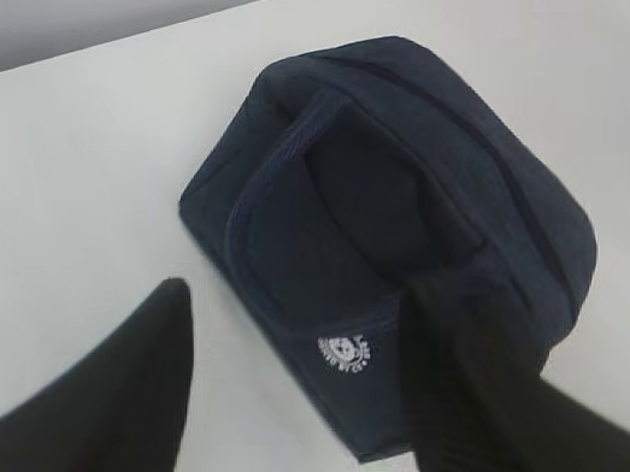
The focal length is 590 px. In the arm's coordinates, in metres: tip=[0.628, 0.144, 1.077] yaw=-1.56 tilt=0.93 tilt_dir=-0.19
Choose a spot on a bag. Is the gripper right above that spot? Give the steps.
Bag: at (394, 243)
Spot straight below the gripper: (163, 456)
Error right in the picture ≈ 0.094 m
Error up in the picture ≈ 0.088 m
Picture right, in the arm's axes = (cos(yaw), sin(yaw)) = (cos(-1.56), sin(-1.56)) = (0.011, -1.000)
Picture up, in the arm's axes = (-sin(yaw), cos(yaw)) = (1.000, 0.011)
Move = error right · picture right + error up · picture up = 0.094 · (0.011, -1.000) + 0.088 · (1.000, 0.011) = (0.089, -0.093) m
Goal = tip + move = (0.628, 0.144) + (0.089, -0.093) = (0.717, 0.051) m
Length of the move = √(0.089² + (-0.093)²) = 0.129 m
Lined up (within 0.02 m)? 0.129 ≥ 0.02, so no
